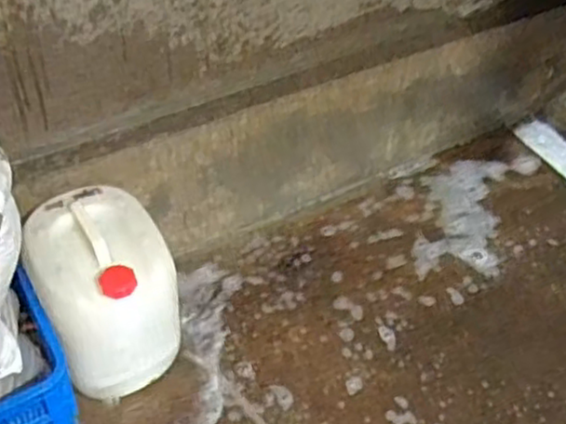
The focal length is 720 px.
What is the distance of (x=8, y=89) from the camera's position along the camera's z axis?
1337 millimetres

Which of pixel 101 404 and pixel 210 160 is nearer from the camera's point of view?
pixel 101 404

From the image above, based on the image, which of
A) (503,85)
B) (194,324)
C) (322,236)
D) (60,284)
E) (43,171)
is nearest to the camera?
(60,284)

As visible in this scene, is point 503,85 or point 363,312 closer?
point 363,312

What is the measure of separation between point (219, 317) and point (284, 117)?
493 millimetres

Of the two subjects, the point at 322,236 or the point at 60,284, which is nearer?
the point at 60,284

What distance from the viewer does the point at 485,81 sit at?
2070mm

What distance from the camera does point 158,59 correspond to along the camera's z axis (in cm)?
147.9

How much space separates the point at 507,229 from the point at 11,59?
1.310m

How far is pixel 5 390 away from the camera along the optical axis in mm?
1314

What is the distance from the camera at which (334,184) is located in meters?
1.986

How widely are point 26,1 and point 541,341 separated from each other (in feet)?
4.436

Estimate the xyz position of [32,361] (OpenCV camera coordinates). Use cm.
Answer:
(-50.3, 30.0, 143.5)

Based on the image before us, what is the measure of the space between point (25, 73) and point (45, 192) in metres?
0.261

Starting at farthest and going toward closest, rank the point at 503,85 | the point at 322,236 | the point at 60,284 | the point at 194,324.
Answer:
the point at 503,85
the point at 322,236
the point at 194,324
the point at 60,284

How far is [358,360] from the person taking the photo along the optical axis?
5.448 ft

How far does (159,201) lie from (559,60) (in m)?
1.288

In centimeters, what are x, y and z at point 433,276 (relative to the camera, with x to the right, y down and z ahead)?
(37.9, 16.3, 184.3)

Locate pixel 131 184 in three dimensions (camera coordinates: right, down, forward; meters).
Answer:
(-0.337, -0.061, 1.600)

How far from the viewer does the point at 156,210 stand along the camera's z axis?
1673 millimetres

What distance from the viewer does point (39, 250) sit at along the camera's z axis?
133.8 centimetres

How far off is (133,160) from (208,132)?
0.589 ft

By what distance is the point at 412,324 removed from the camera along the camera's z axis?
1.747 m
